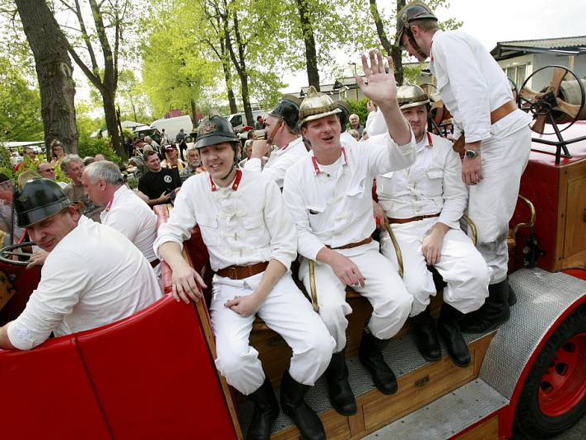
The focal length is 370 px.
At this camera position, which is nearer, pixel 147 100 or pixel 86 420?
pixel 86 420

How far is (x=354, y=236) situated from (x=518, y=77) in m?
22.3

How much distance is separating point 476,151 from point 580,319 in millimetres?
1269

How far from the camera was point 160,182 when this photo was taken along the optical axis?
6088 mm

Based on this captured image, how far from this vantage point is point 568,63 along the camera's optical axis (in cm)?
1953

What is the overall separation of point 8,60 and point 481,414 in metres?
16.4

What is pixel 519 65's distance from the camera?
1949 centimetres

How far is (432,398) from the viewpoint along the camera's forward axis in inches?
89.4

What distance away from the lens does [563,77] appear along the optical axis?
2494 millimetres

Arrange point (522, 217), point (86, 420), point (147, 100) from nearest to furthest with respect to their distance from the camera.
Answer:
point (86, 420), point (522, 217), point (147, 100)

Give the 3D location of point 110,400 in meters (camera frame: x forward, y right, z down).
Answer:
(1.61, -0.79, 0.78)

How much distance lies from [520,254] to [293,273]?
1.67m

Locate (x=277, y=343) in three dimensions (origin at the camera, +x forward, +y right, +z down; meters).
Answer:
(2.18, -0.09, 0.72)

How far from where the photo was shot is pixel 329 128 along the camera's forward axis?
7.76ft

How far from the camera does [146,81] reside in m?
31.2

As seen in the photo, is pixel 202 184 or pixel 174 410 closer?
pixel 174 410

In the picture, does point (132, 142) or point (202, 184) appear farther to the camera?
point (132, 142)

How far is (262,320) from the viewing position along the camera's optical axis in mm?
2122

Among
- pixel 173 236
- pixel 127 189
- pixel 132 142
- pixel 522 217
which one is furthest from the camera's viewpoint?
pixel 132 142

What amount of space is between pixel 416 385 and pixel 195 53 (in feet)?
64.4

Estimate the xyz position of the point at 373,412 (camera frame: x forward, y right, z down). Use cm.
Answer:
(211, 45, 108)

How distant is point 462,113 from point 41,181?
2357 mm

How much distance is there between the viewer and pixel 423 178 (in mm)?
2602
